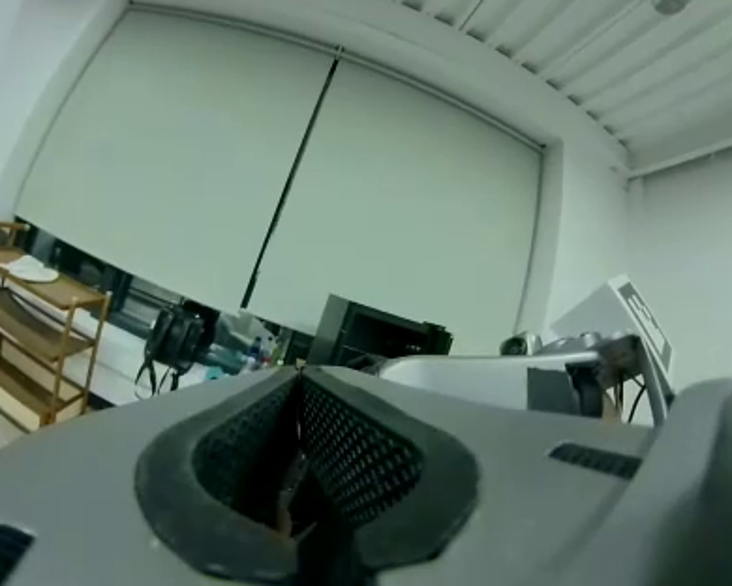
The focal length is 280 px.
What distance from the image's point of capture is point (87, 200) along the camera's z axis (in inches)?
42.78

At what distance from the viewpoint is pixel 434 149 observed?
1.693 m

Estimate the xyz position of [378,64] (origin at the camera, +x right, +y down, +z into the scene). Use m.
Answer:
(0.154, -1.476, 1.518)

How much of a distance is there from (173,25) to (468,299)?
2741 millimetres

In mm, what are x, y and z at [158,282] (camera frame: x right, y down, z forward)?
(-1099, -9, 1280)

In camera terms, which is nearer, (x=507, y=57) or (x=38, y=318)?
(x=38, y=318)

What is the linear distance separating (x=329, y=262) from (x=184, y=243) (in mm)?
804

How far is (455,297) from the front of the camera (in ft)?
5.881

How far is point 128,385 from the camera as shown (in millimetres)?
1114

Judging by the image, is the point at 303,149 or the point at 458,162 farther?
the point at 458,162

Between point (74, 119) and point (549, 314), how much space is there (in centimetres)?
333.9

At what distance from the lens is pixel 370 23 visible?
4.044 feet

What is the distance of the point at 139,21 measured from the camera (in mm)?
991

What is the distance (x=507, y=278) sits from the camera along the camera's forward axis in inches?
75.14

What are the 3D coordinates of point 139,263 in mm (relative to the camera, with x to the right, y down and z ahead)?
(-1214, -105, 1236)

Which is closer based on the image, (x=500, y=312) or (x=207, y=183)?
(x=207, y=183)

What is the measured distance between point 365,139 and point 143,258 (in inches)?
57.96

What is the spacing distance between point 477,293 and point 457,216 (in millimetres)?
500

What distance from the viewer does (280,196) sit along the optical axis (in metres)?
1.434

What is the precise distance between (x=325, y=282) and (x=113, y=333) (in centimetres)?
123.7

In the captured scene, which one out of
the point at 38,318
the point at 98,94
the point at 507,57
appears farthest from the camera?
the point at 507,57

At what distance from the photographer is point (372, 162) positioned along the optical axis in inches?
61.97

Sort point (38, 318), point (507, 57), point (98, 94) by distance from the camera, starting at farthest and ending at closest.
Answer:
point (507, 57) → point (98, 94) → point (38, 318)
